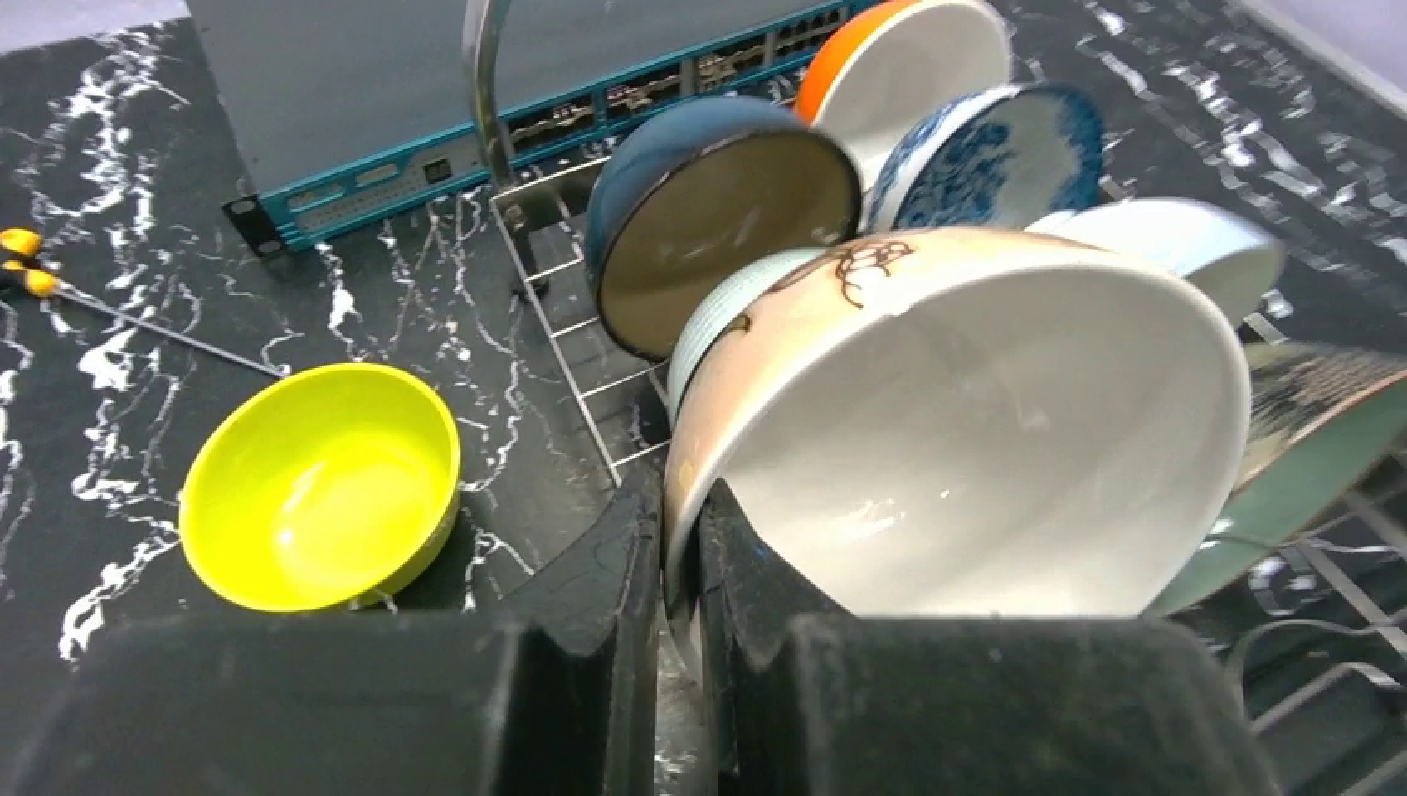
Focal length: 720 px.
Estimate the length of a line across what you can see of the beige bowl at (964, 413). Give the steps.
Real span ~ 10.8 cm
Edge pixels: (667, 469), (1247, 394)
Span in pixels = sqrt((1247 - 667)**2 + (469 - 394)**2) = 585 px
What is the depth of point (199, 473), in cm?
29.8
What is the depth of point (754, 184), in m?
0.288
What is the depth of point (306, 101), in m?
0.442
